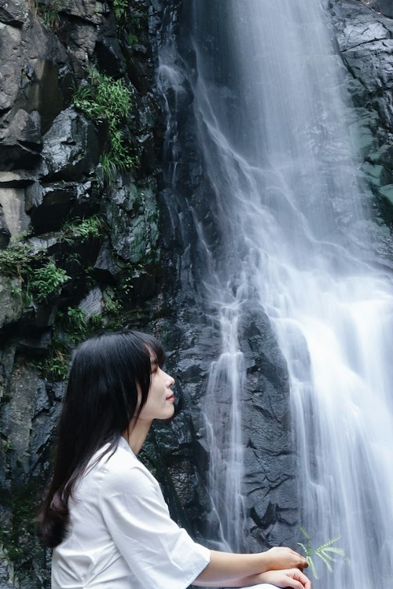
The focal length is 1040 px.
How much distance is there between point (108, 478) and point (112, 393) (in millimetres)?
255

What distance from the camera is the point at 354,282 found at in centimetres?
1213

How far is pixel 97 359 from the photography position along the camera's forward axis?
10.2ft

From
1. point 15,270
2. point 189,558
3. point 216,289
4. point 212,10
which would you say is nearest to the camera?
point 189,558

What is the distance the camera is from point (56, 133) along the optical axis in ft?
36.1

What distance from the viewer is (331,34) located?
1445cm

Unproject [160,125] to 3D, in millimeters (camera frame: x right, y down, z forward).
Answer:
(-447, -2123, 13020)

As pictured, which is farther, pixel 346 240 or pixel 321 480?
pixel 346 240

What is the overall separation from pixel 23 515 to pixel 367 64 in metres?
7.59

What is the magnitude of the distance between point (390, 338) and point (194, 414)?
7.80 feet

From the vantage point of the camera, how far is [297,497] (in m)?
10.2

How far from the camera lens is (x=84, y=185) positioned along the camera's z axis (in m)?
11.1

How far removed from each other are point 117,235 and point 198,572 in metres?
8.89

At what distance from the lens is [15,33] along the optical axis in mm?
10716

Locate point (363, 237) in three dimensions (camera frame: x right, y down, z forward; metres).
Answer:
(2.09, -0.72, 12.88)

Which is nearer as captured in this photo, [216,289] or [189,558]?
[189,558]

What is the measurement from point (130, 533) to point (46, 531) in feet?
0.88

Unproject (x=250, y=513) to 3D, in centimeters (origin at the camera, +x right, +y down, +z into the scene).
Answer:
(52, 209, 1007)

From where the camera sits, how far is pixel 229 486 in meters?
10.2

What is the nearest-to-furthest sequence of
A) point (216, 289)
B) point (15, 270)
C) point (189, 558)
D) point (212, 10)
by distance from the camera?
1. point (189, 558)
2. point (15, 270)
3. point (216, 289)
4. point (212, 10)

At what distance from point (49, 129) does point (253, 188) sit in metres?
3.27

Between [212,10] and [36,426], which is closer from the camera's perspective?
[36,426]

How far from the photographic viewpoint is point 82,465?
9.91 ft
